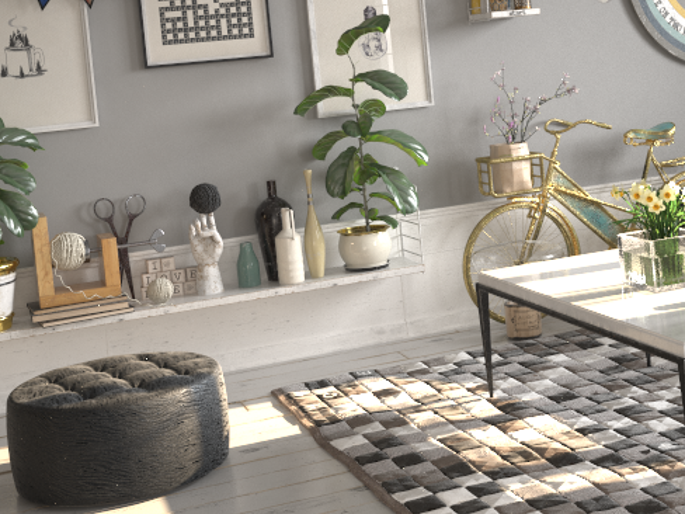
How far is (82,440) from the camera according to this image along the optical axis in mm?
4141

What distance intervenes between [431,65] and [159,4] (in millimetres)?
1320

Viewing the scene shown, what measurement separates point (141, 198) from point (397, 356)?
52.8 inches

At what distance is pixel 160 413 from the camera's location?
4.19 metres

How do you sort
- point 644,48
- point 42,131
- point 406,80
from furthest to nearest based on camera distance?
point 644,48, point 406,80, point 42,131

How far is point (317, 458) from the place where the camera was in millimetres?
4431

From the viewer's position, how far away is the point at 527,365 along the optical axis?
5209 millimetres

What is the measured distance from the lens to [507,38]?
602 centimetres

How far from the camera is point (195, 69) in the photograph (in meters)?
5.59

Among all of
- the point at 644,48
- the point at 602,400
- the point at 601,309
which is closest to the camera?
the point at 601,309

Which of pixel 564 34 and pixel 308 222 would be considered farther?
pixel 564 34

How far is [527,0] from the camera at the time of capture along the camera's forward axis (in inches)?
237

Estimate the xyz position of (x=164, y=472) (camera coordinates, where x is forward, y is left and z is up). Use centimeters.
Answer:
(421, 56, -68)

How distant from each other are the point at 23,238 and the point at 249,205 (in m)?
0.98

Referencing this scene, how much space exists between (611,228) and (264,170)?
1.74 m

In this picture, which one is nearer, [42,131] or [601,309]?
[601,309]

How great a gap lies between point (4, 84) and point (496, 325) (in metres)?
2.52

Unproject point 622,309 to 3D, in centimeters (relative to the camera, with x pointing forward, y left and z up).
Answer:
(385, -87, -17)

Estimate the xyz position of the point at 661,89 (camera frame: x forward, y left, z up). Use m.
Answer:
(6.30, -1.66, 0.86)

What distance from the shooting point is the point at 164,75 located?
5563 mm

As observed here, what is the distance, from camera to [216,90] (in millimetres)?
5637

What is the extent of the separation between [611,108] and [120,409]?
3.19m

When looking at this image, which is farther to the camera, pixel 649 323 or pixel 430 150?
pixel 430 150
